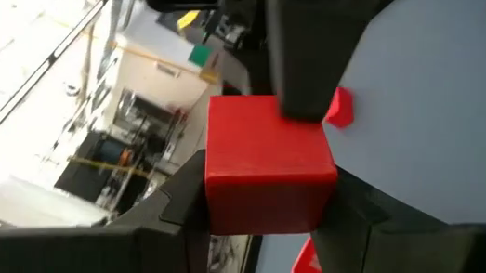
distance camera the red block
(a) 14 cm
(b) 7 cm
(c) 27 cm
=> b
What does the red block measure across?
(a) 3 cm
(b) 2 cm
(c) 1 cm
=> a
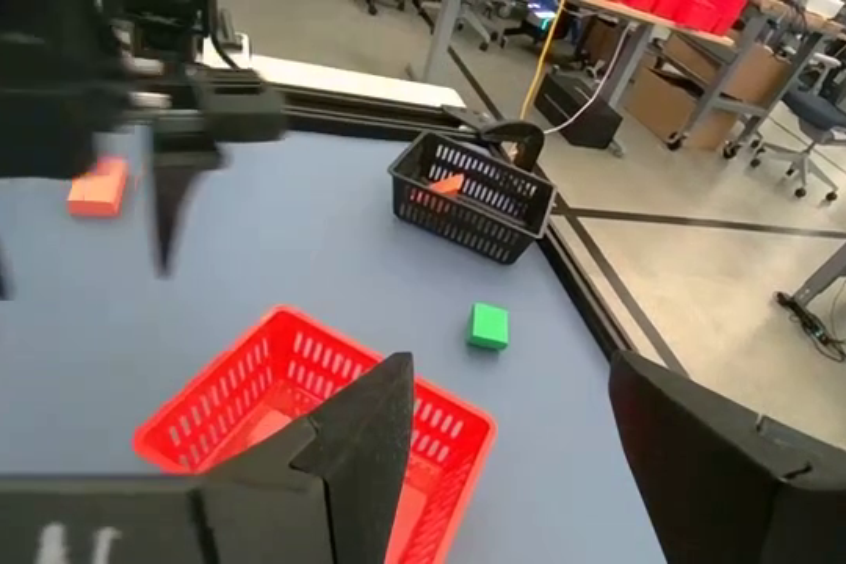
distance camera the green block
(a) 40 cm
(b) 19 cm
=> a
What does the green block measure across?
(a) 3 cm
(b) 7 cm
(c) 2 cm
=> a
